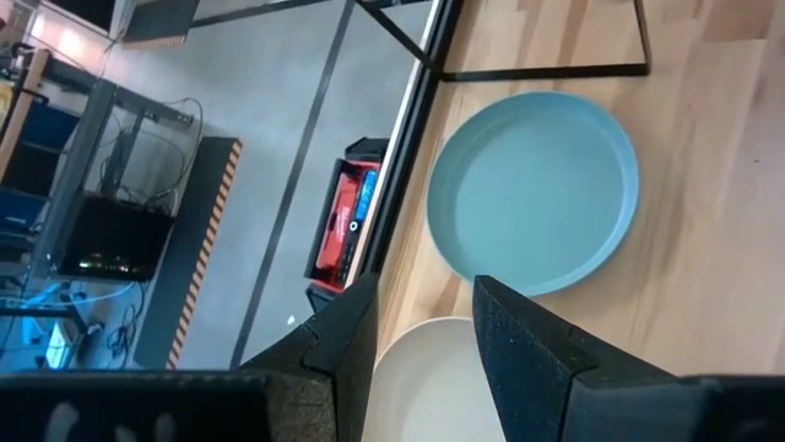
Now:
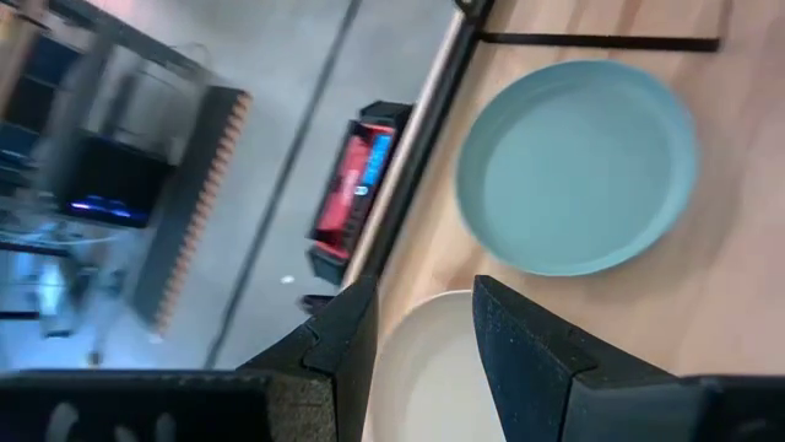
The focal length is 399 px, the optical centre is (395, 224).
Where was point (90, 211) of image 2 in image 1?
[93, 269]
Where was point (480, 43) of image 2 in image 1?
[440, 83]
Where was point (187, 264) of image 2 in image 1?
[189, 314]
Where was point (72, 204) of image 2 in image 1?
[75, 264]
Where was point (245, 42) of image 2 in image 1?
[235, 92]
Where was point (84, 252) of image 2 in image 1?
[87, 311]
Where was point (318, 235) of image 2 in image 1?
[316, 273]
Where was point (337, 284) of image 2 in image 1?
hidden
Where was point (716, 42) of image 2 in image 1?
[645, 66]
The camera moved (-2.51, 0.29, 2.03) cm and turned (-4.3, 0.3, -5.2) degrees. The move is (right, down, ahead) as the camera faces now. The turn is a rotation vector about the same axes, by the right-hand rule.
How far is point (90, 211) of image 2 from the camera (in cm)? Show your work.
In image 1: (93, 269)
Lens distortion: small
Corrected for the turn = (93, 269) rotated by (4.3, -0.3, 5.2) degrees = (89, 211)
Parallax in x = 89 − 90 = -1 px, too small to triangulate
Depth by eye ≈ 236.9 cm
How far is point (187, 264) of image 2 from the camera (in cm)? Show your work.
In image 1: (189, 314)
Lens distortion: small
Corrected for the turn = (189, 314) rotated by (4.3, -0.3, 5.2) degrees = (183, 264)
Parallax in x = 183 − 187 = -4 px, too small to triangulate
Depth by eye ≈ 225.1 cm
